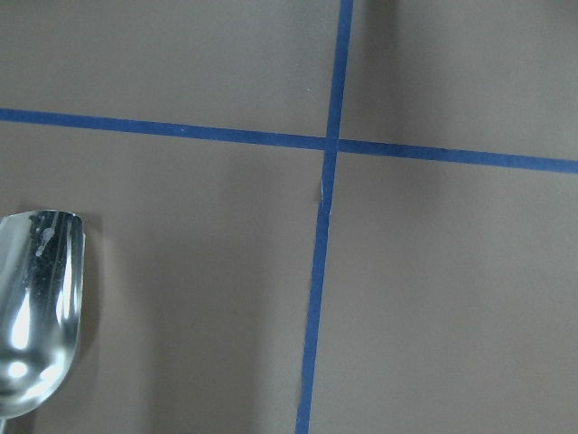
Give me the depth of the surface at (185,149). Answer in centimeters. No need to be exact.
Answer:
33 centimeters
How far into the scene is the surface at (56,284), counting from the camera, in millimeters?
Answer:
317 millimeters
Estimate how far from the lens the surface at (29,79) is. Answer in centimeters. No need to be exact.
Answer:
34 centimeters
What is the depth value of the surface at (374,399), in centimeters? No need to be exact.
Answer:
32 centimeters
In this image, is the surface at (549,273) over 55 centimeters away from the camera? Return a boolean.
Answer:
False
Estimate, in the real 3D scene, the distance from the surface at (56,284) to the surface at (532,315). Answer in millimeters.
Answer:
365 millimeters
